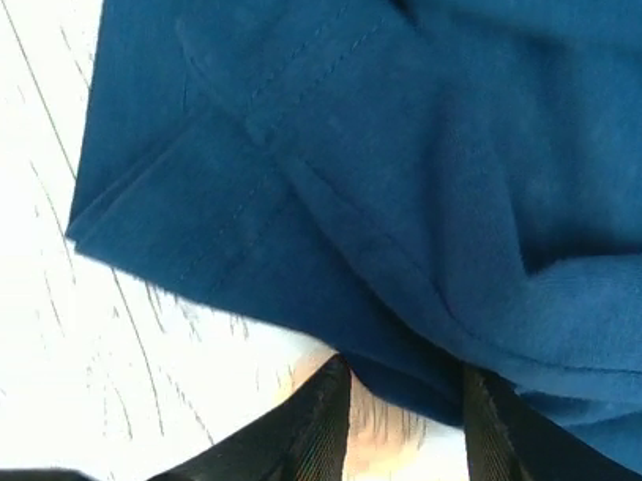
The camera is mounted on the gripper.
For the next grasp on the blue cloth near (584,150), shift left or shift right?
Right!
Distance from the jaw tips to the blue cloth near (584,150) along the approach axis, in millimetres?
I'd say 18 millimetres.
